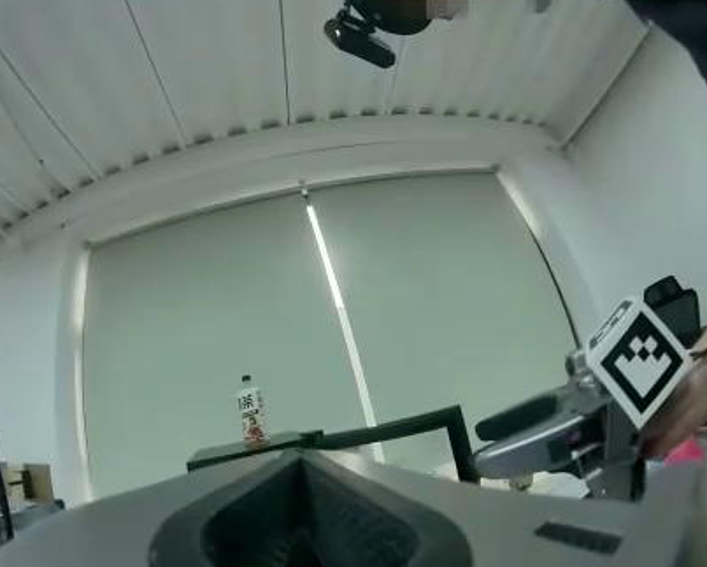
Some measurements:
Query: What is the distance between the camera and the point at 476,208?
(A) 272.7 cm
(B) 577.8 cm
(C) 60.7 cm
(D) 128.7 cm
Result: (A) 272.7 cm
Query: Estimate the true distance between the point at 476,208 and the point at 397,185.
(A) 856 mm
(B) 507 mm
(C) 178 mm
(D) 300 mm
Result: (A) 856 mm
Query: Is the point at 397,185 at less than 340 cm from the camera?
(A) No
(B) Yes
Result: (B) Yes
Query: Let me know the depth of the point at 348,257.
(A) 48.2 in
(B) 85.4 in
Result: (B) 85.4 in
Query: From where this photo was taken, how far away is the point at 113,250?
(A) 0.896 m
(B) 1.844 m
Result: (B) 1.844 m
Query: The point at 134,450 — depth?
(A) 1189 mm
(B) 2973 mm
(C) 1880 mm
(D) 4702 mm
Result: (A) 1189 mm
